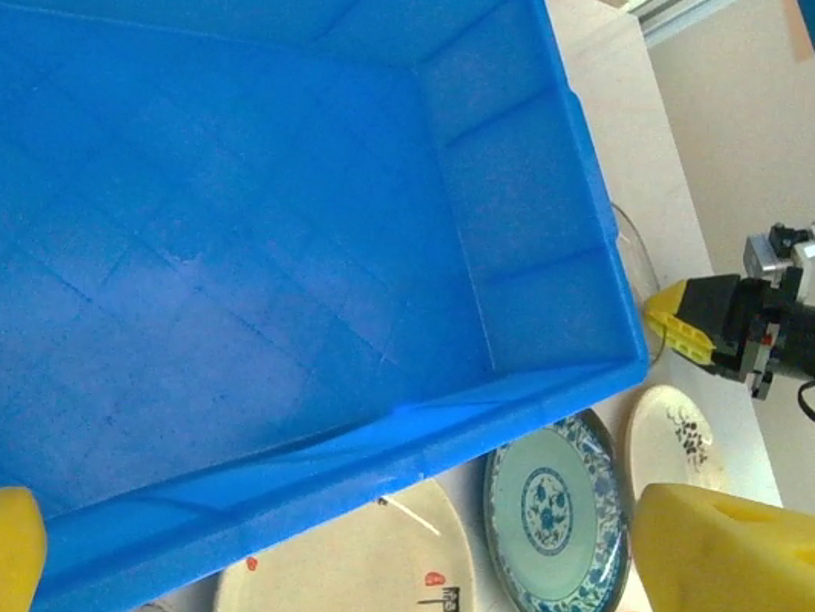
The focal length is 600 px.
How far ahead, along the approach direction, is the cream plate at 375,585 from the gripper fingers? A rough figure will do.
~14 cm
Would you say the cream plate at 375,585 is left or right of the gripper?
right
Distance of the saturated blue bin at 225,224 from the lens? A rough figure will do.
~29 cm
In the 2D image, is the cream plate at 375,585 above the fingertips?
no
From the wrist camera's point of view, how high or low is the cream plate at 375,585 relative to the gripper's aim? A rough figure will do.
19 cm down
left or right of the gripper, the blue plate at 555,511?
right
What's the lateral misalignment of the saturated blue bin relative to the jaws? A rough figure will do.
5 cm to the left
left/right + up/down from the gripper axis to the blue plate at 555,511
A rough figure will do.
15 cm to the right, 23 cm down
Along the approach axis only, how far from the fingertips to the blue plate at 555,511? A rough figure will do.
~22 cm
